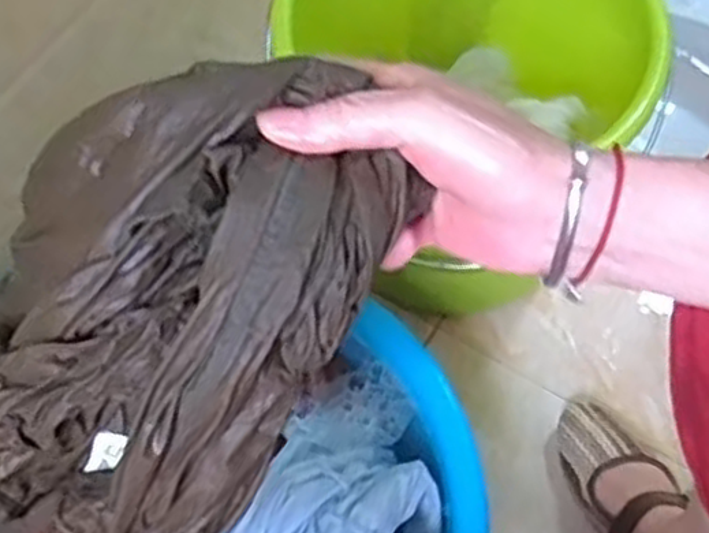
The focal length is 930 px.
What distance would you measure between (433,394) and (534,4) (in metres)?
0.385

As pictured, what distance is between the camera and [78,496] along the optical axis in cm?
40.1

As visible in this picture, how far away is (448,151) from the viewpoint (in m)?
0.347

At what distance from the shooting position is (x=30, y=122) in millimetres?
805

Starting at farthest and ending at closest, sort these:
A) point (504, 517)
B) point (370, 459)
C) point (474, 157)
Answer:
1. point (504, 517)
2. point (370, 459)
3. point (474, 157)

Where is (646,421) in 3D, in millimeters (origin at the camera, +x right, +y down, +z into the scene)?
(293, 155, 901)

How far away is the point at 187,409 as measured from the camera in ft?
1.182

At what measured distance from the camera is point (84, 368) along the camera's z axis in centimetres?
35.3

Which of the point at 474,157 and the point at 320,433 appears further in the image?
the point at 320,433

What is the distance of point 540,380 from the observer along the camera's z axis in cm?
91.5

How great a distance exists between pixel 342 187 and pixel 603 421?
1.918ft

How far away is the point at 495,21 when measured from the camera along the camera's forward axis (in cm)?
91.3

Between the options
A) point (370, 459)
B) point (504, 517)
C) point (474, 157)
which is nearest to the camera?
point (474, 157)

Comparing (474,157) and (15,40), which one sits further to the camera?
(15,40)

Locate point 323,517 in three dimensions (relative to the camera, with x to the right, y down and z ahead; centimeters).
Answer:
(-2.3, 18.2, 66.6)

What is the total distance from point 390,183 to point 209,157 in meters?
0.067

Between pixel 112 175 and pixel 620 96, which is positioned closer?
pixel 112 175

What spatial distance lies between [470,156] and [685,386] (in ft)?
1.039

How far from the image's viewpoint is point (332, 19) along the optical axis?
983mm

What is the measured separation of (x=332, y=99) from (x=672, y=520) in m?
0.547

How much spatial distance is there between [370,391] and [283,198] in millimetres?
440

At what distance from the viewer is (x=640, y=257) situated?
35.5 centimetres

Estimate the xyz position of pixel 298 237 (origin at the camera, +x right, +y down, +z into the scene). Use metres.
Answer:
(-0.020, -0.010, 0.341)
